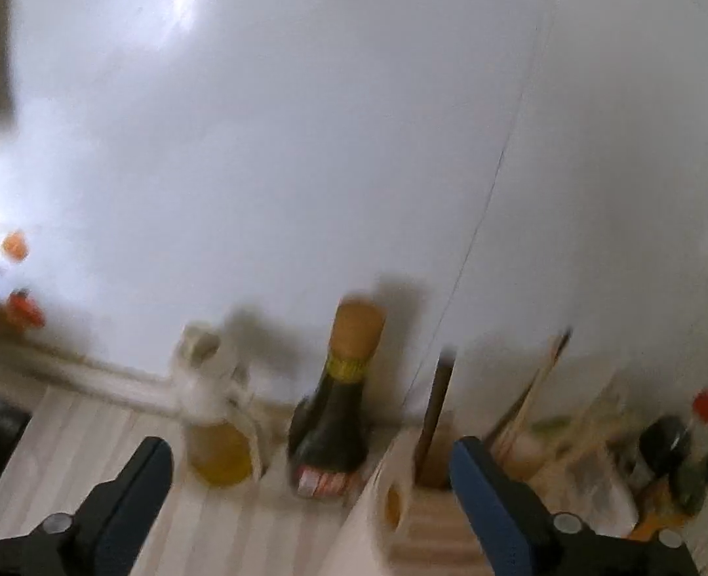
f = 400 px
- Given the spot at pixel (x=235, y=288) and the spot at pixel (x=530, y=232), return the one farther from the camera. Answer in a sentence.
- In terms of distance to the camera, between the spot at pixel (x=235, y=288) and the spot at pixel (x=530, y=232) the larger belongs to the spot at pixel (x=235, y=288).
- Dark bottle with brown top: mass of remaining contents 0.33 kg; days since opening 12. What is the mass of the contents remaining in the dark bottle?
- 0.33 kg
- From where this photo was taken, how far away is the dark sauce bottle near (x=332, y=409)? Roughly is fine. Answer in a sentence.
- From the lens, the dark sauce bottle near (x=332, y=409) is about 0.29 m away.
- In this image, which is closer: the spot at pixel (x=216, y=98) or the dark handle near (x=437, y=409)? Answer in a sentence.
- Between the spot at pixel (x=216, y=98) and the dark handle near (x=437, y=409), the one closer to the camera is the dark handle near (x=437, y=409).
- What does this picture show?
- A robot gripper's two dark fingers are in front of a counter with bottles, a wooden utensil holder and some jars against a pale wall.
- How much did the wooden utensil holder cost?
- The photo can't show what it cost.
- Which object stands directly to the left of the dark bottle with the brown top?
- A clear container of yellow liquid with a whitish top stands to its left.
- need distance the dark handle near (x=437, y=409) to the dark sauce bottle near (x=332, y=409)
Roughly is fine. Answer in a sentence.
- A straight line from the dark handle near (x=437, y=409) to the dark sauce bottle near (x=332, y=409) would be 0.12 m long.
